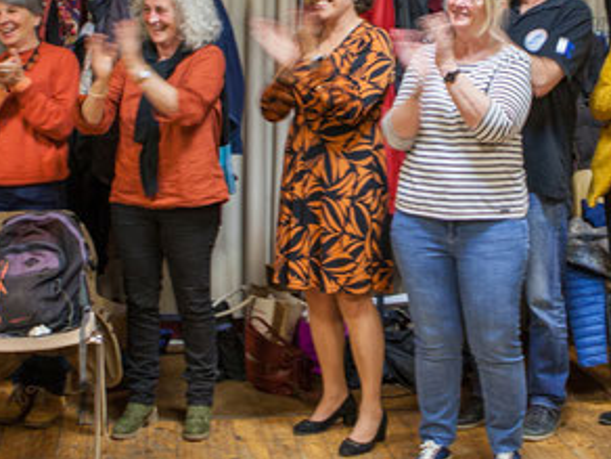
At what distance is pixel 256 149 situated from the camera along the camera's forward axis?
5.47 m

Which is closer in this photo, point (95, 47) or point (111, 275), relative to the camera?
point (95, 47)

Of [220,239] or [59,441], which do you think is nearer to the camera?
[59,441]

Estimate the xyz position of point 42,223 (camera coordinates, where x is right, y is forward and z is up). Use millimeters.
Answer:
(-772, 3945, 19)

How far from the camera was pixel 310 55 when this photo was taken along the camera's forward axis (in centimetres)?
370

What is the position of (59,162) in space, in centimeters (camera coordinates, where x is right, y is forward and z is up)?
(-78, 426, 21)

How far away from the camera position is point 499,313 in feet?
11.4

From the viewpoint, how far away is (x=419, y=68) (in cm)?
344

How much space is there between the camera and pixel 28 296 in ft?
12.2

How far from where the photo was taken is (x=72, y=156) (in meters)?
4.80

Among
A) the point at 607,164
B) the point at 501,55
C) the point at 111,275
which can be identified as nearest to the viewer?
the point at 501,55

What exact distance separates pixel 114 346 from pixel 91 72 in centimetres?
92

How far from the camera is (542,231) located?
3.91 metres

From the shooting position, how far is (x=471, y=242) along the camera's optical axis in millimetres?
3429

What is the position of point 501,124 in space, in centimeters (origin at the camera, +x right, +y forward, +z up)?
(49, 329, 26)

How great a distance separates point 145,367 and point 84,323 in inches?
22.1

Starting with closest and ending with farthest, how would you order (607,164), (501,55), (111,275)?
(501,55) → (607,164) → (111,275)

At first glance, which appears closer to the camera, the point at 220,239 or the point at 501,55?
the point at 501,55

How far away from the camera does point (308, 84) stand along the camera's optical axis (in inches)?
142

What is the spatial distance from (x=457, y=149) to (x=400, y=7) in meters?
1.66

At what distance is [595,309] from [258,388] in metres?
1.22

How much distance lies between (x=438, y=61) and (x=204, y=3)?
95 cm

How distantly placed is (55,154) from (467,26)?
1.53 metres
